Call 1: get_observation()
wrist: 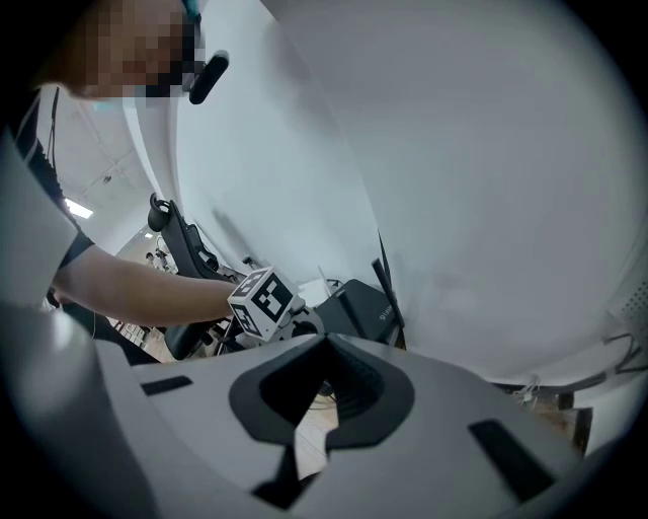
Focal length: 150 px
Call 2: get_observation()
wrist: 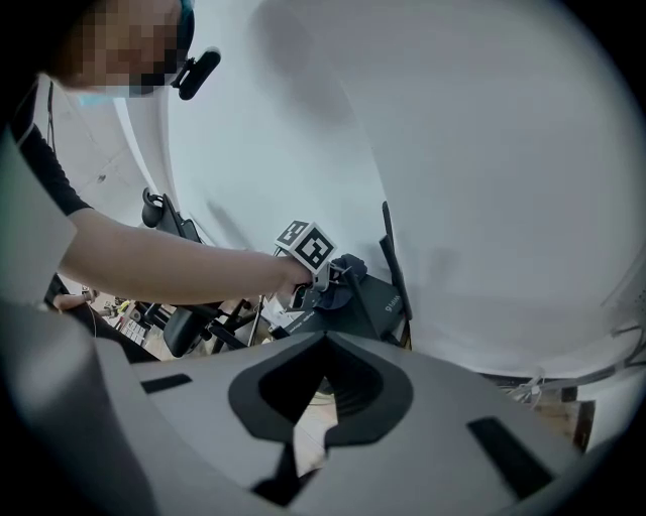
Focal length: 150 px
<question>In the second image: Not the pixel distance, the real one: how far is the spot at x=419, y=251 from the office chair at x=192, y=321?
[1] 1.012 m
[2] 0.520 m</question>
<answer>1</answer>
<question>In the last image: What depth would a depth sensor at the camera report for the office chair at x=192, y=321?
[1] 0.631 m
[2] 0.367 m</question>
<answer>1</answer>
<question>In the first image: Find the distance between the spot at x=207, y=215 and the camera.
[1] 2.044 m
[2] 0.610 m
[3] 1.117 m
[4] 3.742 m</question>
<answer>3</answer>
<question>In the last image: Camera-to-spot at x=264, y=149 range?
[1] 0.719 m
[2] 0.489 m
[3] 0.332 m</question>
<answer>3</answer>
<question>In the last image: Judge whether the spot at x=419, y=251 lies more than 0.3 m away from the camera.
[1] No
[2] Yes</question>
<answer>1</answer>
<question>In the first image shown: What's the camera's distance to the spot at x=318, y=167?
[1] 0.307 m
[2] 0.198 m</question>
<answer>1</answer>
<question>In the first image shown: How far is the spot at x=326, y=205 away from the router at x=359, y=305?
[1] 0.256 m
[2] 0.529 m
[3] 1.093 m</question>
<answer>1</answer>
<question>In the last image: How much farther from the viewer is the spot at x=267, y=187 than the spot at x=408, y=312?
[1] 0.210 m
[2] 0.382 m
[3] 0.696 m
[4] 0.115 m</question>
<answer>1</answer>
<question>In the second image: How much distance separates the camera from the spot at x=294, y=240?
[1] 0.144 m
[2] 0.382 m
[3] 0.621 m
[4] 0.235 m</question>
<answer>4</answer>
